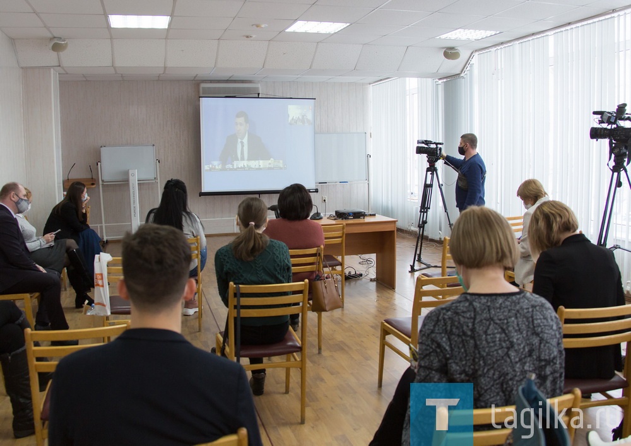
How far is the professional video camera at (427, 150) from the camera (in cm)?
640.6
